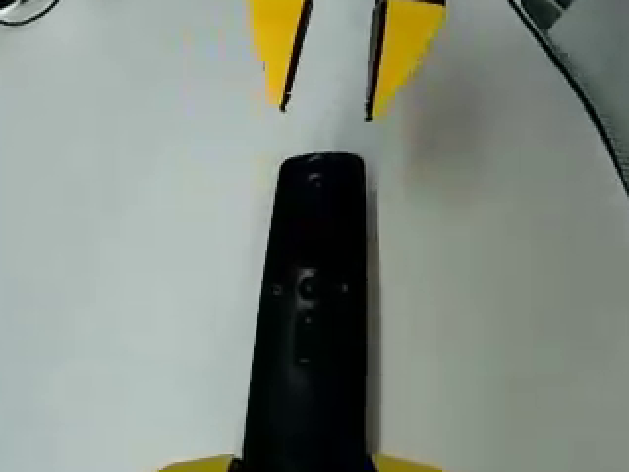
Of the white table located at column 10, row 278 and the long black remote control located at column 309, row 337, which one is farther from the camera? the white table
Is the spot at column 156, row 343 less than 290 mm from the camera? yes
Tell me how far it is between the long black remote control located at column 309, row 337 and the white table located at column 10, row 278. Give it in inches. 6.2 in
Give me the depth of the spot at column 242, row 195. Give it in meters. 0.193 m
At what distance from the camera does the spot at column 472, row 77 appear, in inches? 9.5 in
